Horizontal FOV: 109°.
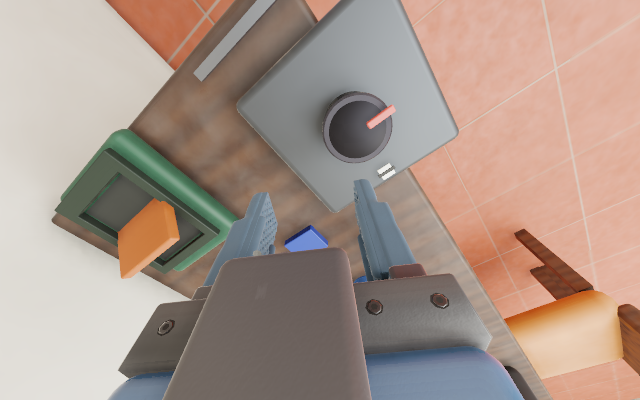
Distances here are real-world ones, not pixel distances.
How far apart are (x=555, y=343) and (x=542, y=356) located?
126 millimetres

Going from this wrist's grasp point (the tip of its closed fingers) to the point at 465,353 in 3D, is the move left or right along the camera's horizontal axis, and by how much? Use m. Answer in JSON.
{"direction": "right", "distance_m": 0.037}

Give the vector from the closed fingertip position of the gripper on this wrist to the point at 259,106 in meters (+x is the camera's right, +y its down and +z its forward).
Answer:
(-0.064, -0.108, 0.103)

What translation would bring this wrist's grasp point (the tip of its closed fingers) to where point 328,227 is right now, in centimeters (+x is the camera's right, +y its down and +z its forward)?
(1.9, 4.5, 23.8)

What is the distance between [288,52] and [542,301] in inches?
102.60

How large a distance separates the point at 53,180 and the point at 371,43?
57.1 centimetres

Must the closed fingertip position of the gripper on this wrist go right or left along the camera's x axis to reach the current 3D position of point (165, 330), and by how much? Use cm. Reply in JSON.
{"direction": "left", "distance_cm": 4.0}

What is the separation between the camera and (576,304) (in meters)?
1.04

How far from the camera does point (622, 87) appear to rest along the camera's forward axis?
100.9 cm

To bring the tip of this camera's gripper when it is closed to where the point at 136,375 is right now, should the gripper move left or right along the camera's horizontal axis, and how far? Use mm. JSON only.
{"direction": "left", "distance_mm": 43}

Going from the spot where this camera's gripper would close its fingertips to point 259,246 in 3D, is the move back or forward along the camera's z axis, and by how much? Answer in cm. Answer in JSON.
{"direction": "back", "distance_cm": 3.7}

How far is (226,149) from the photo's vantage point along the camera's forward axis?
1.045 ft

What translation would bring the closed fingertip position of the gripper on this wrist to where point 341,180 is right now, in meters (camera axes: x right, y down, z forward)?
(0.034, -0.029, 0.156)

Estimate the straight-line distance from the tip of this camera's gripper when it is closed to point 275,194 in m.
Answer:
0.21

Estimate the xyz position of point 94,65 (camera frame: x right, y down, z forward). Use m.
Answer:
(-0.612, -0.365, 0.626)

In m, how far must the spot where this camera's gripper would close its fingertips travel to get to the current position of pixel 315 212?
0.22

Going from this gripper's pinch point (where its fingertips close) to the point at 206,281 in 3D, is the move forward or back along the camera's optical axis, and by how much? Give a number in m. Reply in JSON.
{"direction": "back", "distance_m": 0.065}

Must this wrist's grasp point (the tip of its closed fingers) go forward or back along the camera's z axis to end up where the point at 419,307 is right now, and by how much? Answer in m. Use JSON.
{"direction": "back", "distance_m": 0.096}

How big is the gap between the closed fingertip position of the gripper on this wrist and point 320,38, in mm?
177

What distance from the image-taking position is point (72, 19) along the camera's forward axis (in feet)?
2.14
